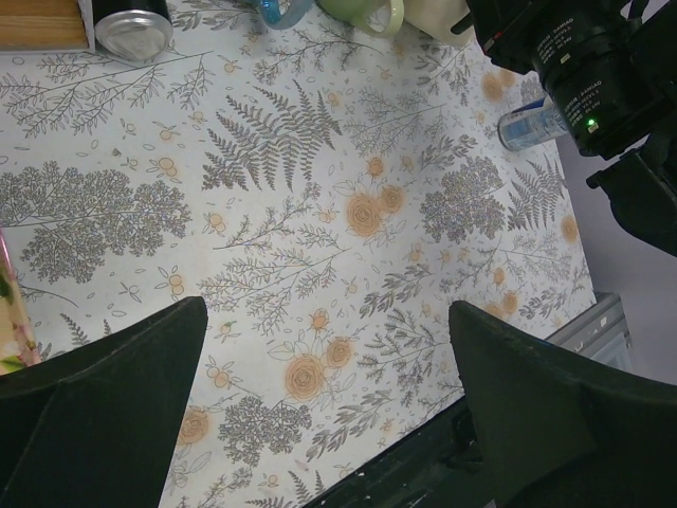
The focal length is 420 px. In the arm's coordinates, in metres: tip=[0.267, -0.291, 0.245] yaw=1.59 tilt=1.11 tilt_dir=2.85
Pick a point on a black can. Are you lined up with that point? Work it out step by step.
Black can: at (132, 29)
Where the gripper would land if lowered straight down: (186, 312)
Offset right in the image ≈ -0.060 m
Offset up in the image ≈ 0.197 m
Image right, in the arm's axes = (cos(yaw), sin(yaw)) = (cos(1.59), sin(1.59)) = (-0.019, 1.000)
Image up, in the arm's axes = (-sin(yaw), cos(yaw)) = (-1.000, -0.019)
Move = offset right × image right + offset up × image up = -0.060 × (-0.019, 1.000) + 0.197 × (-1.000, -0.019) = (-0.196, -0.064) m
New position = tip + move = (0.267, -0.291) + (-0.196, -0.064) = (0.071, -0.355) m
Distance to move = √((-0.196)² + (-0.064)²) = 0.206 m
Lined up (within 0.02 m)? 0.206 ≥ 0.02, so no
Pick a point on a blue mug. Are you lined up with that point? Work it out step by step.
Blue mug: at (276, 20)
Where the gripper would land if lowered straight down: (186, 312)
Offset right in the image ≈ 0.053 m
Offset up in the image ≈ 0.253 m
Image right, in the arm's axes = (cos(yaw), sin(yaw)) = (cos(1.59), sin(1.59)) = (-0.019, 1.000)
Image up, in the arm's axes = (-sin(yaw), cos(yaw)) = (-1.000, -0.019)
Move = offset right × image right + offset up × image up = 0.053 × (-0.019, 1.000) + 0.253 × (-1.000, -0.019) = (-0.254, 0.048) m
New position = tip + move = (0.267, -0.291) + (-0.254, 0.048) = (0.013, -0.243) m
Distance to move = √((-0.254)² + 0.048²) = 0.258 m
Lined up (within 0.02 m)? 0.258 ≥ 0.02, so no
